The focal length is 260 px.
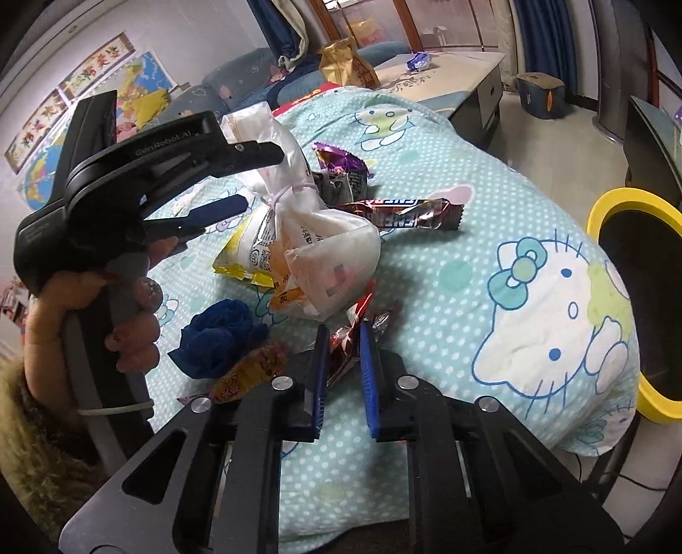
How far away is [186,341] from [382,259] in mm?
147

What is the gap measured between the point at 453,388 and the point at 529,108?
71.66 inches

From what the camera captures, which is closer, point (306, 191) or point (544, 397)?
point (544, 397)

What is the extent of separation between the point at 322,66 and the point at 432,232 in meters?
1.014

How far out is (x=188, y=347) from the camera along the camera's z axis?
142 millimetres

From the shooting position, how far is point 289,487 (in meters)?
0.104

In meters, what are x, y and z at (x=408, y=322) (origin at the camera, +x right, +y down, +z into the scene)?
(0.035, 0.027, 0.134)

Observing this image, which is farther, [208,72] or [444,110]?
[208,72]

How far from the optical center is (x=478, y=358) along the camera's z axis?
0.108 meters

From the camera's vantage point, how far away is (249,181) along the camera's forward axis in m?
0.177

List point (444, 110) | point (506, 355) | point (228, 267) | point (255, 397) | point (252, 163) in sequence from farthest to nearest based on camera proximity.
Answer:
point (444, 110)
point (228, 267)
point (252, 163)
point (506, 355)
point (255, 397)

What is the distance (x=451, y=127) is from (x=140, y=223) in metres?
0.379

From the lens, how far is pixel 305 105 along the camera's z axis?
41.2cm

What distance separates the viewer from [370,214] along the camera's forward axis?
0.149 metres

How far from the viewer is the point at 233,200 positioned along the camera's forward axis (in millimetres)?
213

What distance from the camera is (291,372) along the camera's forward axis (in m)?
0.086

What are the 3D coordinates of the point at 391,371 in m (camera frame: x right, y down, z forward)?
(0.018, 0.035, 0.086)

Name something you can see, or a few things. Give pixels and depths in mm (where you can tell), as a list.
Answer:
- blue crumpled wad [217, 341]: 149 mm
- orange snack packet [251, 370]: 149 mm
- crinkled red foil wrapper [347, 336]: 120 mm
- purple wrapper [341, 164]: 236 mm
- brown candy-bar wrapper [405, 213]: 145 mm
- yellow-rimmed bin [626, 204]
